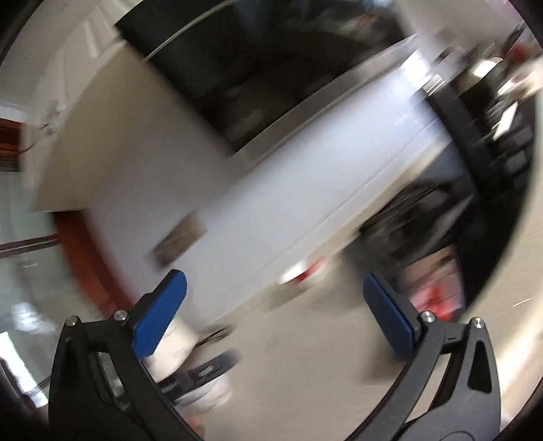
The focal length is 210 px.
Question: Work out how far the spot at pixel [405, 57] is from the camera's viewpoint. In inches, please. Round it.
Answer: 19 inches

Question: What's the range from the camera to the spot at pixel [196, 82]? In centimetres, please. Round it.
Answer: 43 centimetres

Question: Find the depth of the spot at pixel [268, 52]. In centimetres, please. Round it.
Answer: 42 centimetres

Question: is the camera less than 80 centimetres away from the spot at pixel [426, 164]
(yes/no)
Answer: yes

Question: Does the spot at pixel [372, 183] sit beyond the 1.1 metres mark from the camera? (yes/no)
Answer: no

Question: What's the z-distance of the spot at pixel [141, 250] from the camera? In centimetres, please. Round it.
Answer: 67 centimetres

